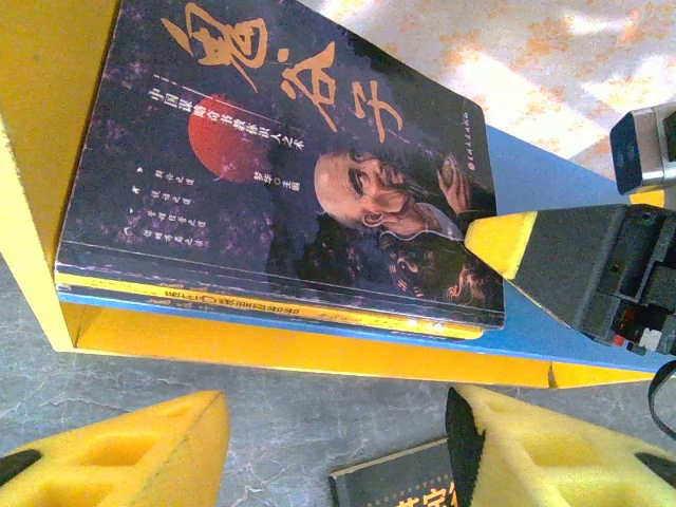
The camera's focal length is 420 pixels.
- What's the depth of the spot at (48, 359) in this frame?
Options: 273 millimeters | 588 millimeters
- 273 millimeters
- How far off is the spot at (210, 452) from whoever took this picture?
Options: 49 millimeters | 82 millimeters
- 82 millimeters
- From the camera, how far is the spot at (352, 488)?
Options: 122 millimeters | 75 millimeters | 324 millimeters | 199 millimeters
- 324 millimeters
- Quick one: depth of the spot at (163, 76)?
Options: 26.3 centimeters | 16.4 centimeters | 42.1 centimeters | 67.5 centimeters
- 16.4 centimeters
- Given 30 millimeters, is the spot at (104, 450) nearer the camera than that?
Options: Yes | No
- No
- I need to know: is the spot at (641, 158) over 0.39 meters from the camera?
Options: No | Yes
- No
